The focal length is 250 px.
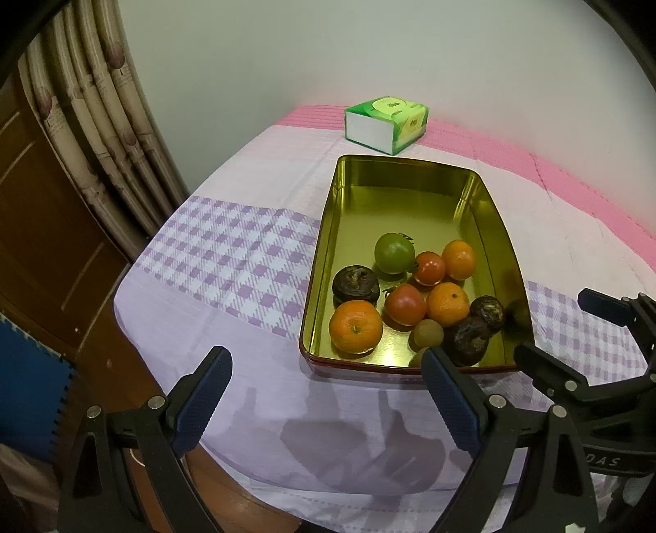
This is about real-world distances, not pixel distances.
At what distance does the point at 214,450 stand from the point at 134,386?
33.92 inches

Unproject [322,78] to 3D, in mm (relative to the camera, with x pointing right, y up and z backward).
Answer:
(-10, 469, -454)

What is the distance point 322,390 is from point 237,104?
75.8 cm

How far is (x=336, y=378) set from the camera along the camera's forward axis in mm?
185

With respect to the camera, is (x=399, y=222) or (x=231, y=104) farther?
(x=231, y=104)

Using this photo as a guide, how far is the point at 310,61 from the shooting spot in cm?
42.1

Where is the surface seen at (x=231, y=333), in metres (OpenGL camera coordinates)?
(-0.086, -0.049, -0.212)

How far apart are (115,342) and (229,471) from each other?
1.050m

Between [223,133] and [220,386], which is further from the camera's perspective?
[223,133]

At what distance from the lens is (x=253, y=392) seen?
18.2 centimetres

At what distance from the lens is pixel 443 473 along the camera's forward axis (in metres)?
0.134

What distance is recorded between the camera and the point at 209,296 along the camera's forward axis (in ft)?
0.771

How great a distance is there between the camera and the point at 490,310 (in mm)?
181

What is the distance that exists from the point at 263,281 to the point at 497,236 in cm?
24.0

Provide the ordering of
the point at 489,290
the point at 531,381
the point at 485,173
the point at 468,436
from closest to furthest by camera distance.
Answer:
the point at 468,436
the point at 531,381
the point at 489,290
the point at 485,173

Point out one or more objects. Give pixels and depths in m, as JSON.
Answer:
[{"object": "green tomato", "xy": [394, 253], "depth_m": 0.213}, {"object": "green tissue box", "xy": [386, 123], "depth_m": 0.318}, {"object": "gold metal tin", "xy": [409, 164], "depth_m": 0.266}, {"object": "lilac checked cloth", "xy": [228, 254], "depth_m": 0.264}]

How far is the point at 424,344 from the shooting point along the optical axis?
0.591ft

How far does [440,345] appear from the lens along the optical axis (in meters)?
0.181
